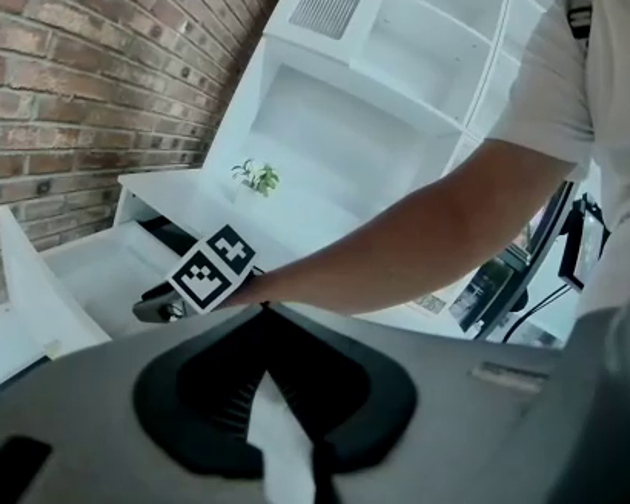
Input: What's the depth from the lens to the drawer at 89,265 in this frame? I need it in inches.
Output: 14.3 in
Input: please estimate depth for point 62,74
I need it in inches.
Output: 6.8 in
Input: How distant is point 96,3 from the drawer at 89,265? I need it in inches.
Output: 21.5 in
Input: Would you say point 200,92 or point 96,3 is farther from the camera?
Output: Point 200,92
